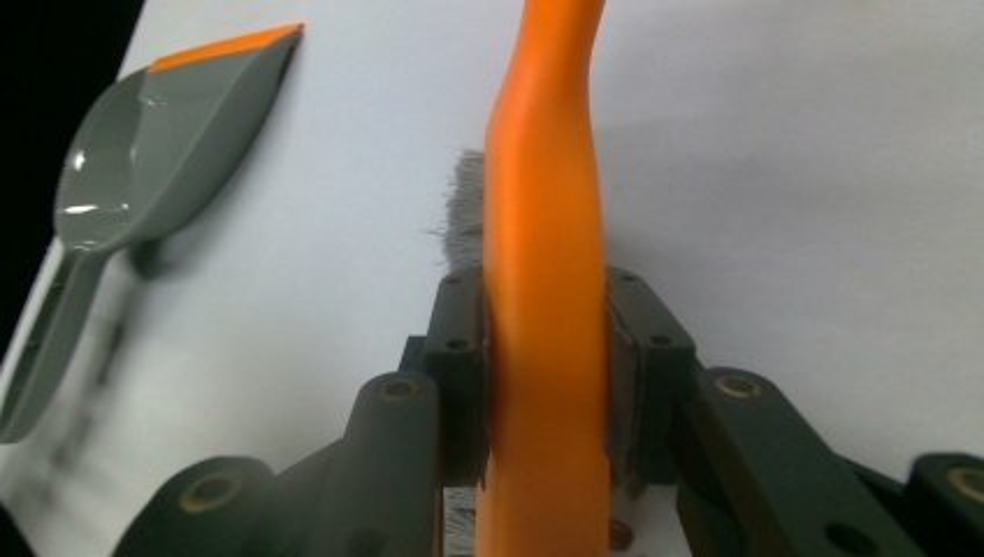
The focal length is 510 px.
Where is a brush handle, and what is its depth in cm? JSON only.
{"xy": [544, 504], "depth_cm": 7.9}
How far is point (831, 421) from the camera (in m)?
0.107
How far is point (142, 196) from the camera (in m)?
0.321
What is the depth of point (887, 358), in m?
0.105
